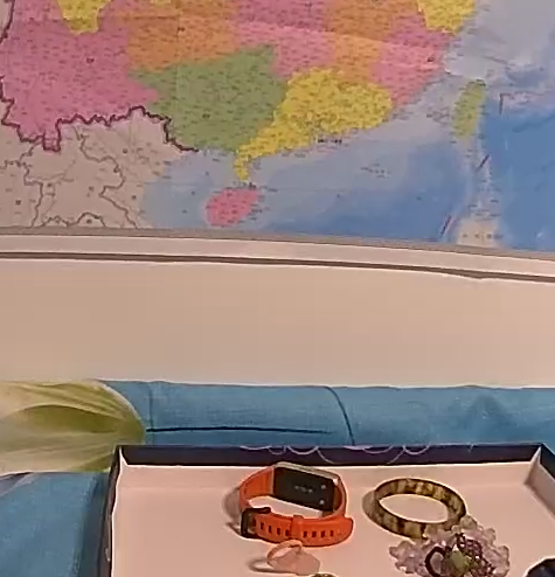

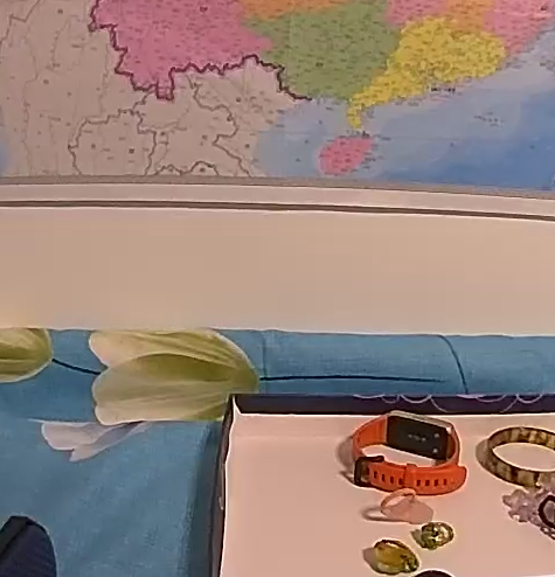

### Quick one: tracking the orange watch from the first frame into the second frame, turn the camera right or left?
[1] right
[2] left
1

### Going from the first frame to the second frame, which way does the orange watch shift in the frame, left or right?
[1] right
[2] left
1

